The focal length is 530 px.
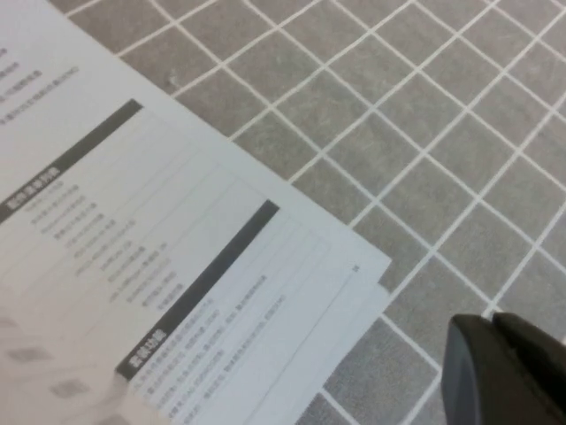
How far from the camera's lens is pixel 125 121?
1.004ft

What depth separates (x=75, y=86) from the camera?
0.308m

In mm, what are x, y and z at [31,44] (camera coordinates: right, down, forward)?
(-145, -102, 315)

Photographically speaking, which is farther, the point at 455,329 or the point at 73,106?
the point at 73,106

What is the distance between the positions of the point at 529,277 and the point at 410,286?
0.238 ft

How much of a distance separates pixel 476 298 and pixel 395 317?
0.164ft

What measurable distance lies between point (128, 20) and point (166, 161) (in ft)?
0.332

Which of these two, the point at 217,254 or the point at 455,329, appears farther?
the point at 217,254

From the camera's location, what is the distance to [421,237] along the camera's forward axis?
313 millimetres

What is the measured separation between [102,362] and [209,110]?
0.512ft

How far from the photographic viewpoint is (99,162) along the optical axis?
293 mm

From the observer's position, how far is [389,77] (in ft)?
1.186

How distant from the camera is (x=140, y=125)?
1.009ft

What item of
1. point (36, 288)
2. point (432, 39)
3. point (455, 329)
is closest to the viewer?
point (455, 329)

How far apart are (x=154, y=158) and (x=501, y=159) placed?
220 mm

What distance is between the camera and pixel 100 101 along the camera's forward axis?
0.307m

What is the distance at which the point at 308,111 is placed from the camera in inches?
13.25

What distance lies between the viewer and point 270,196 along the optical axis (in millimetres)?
308

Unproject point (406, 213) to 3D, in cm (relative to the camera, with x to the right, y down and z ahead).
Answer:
(7.5, -0.3, 31.8)

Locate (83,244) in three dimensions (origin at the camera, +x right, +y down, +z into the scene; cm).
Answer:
(-10.0, 1.3, 27.4)

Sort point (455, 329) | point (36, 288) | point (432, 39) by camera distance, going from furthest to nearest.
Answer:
point (432, 39)
point (36, 288)
point (455, 329)

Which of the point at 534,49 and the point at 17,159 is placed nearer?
the point at 17,159

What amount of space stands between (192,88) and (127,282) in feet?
0.408
